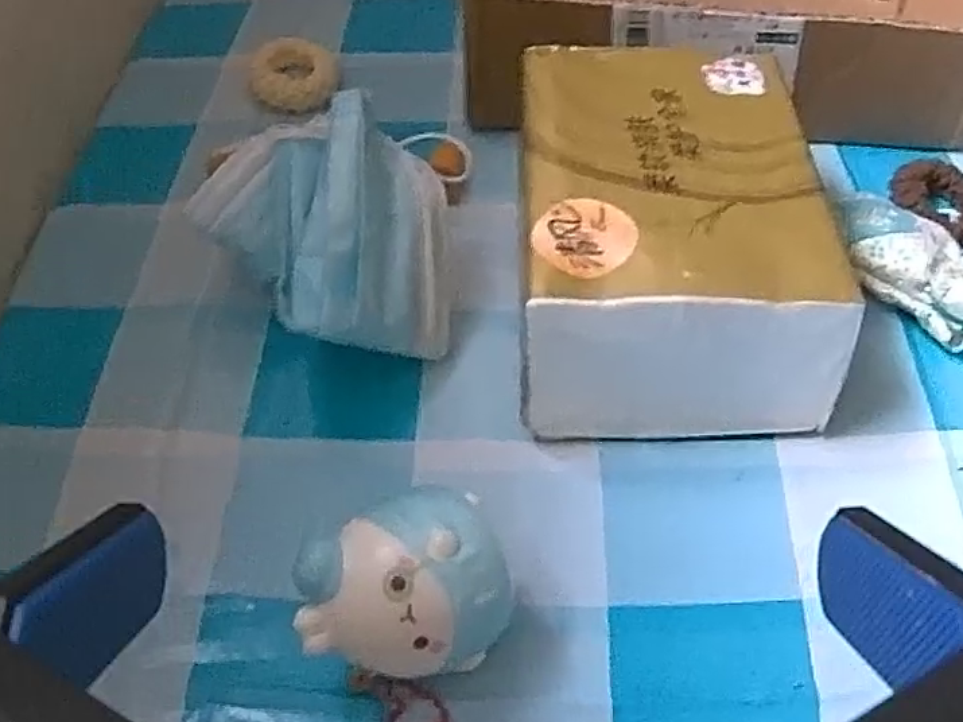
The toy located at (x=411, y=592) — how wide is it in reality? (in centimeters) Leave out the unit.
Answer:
5.3
